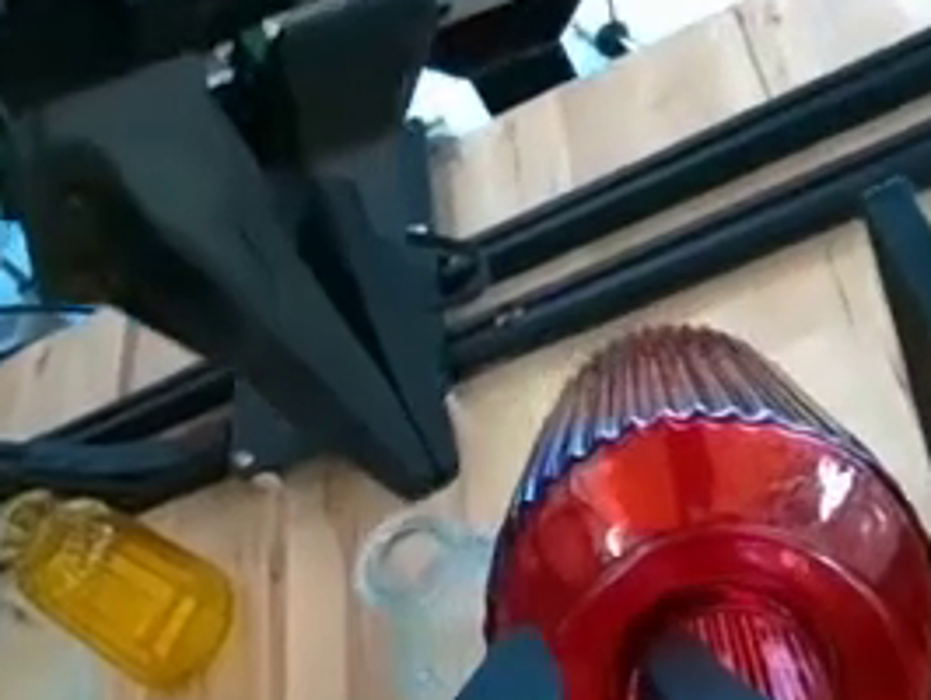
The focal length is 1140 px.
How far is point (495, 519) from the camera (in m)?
0.510
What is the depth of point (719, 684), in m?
0.091
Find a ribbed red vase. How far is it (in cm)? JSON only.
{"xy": [712, 519], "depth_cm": 11.0}
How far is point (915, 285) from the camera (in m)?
0.250
